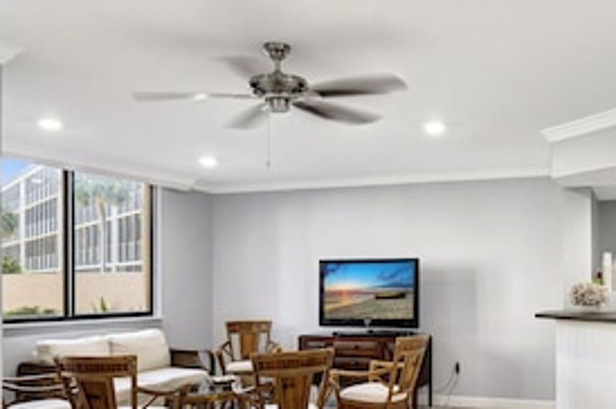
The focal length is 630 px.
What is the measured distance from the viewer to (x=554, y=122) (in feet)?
15.8

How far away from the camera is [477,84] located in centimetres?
406

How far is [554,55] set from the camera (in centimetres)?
350

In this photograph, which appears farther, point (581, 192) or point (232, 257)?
point (232, 257)

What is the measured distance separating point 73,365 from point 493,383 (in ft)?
13.9

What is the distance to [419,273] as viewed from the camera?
7.00m

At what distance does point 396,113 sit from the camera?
479 centimetres

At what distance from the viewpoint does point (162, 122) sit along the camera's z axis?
215 inches

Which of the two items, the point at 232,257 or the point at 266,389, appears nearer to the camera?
the point at 266,389

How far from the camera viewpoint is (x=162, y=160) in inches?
272

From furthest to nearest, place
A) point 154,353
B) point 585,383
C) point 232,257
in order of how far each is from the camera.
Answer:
point 232,257 > point 154,353 > point 585,383

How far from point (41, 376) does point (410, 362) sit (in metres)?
3.17

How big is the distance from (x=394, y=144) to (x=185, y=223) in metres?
3.41

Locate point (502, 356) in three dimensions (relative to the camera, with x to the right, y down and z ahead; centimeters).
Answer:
(212, 165, 647)

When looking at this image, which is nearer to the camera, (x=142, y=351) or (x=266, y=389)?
(x=266, y=389)

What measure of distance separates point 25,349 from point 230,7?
15.2ft

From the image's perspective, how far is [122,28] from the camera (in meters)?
3.58

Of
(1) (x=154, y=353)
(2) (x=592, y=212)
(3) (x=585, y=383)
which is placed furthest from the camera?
(1) (x=154, y=353)

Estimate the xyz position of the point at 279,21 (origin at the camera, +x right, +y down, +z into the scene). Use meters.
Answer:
(-0.10, -0.87, 3.34)

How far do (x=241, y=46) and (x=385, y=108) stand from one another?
136cm

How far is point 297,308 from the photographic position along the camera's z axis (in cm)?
778

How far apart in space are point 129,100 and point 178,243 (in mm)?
3496

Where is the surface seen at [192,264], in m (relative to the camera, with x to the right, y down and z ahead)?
(-1.35, 0.78, 8.23)
